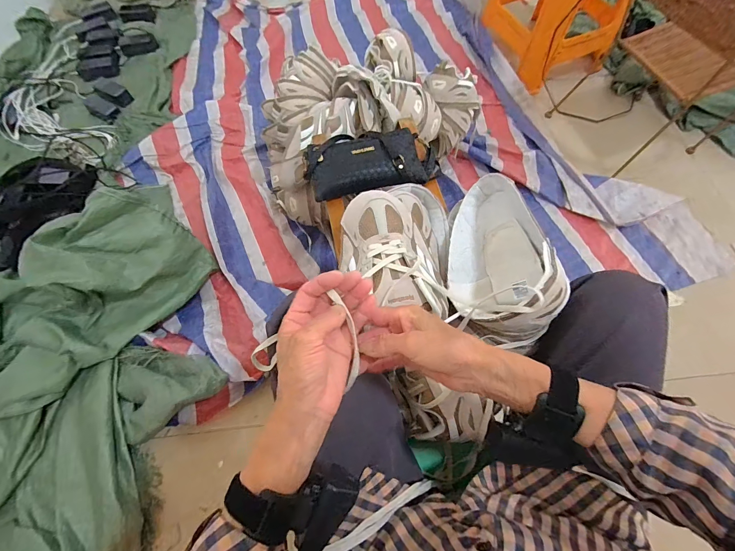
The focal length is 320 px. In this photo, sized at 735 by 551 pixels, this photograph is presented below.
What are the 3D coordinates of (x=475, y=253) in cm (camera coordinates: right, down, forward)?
(17.1, -3.4, 51.2)

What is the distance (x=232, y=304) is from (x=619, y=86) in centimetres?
146.4

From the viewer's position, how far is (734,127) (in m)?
1.019

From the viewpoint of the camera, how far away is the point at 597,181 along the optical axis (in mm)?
999

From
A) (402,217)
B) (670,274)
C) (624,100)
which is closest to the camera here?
(402,217)

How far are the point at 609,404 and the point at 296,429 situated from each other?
246 millimetres

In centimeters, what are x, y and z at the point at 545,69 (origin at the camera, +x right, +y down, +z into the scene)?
(59.1, -68.7, 107.6)

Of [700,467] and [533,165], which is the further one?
[533,165]

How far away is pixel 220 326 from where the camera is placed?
780 mm

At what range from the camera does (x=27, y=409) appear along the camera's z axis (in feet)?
2.246

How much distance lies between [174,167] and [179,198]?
11.7cm

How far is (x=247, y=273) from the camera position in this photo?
2.907 ft

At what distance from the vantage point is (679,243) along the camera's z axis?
0.953 m

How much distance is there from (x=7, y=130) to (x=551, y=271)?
1608mm

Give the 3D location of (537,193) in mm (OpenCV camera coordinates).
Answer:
(516, -249, 985)

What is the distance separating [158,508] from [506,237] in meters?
0.875

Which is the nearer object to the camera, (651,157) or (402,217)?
(402,217)

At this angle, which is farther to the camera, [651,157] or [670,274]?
[651,157]

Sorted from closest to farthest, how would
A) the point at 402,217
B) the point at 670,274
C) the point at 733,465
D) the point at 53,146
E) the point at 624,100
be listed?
the point at 733,465 → the point at 402,217 → the point at 670,274 → the point at 53,146 → the point at 624,100

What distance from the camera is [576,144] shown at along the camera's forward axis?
106.8 cm

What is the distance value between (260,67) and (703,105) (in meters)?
1.495

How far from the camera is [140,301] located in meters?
0.777

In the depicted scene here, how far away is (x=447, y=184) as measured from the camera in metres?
0.992
